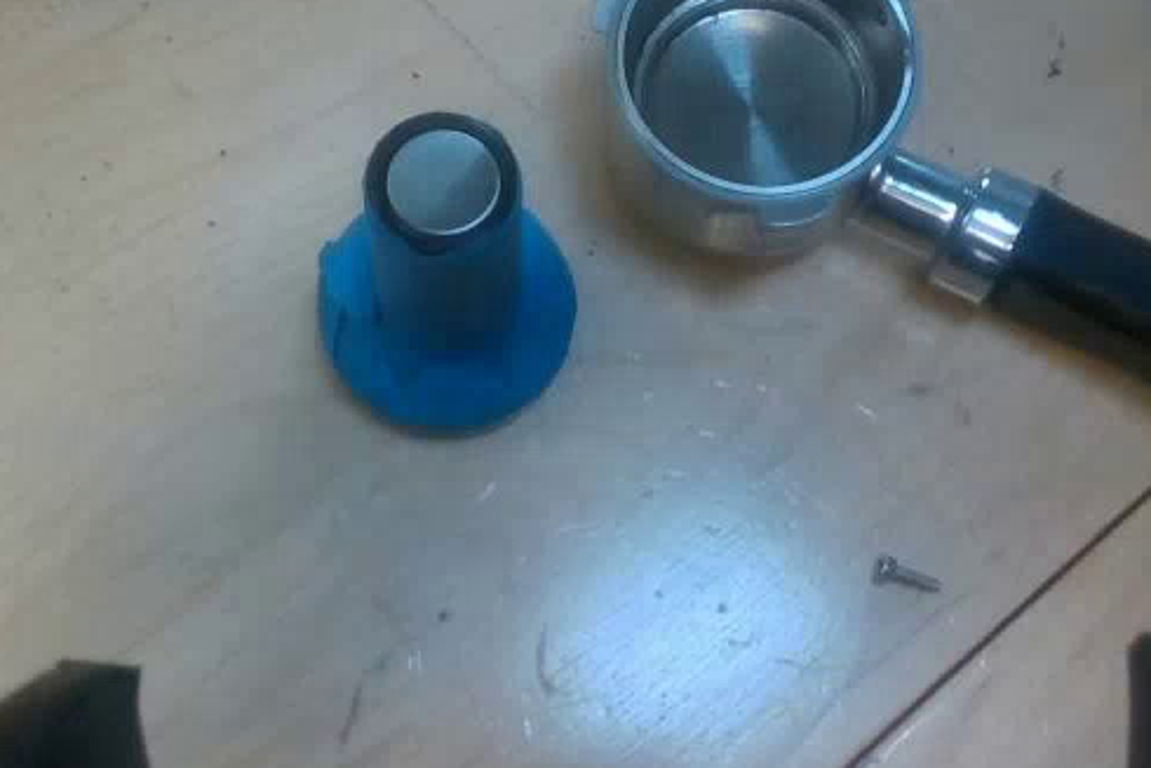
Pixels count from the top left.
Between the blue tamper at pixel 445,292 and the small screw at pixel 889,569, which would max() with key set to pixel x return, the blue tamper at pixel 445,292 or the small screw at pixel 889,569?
The small screw.
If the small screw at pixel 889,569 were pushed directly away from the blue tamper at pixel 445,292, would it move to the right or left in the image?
Right.
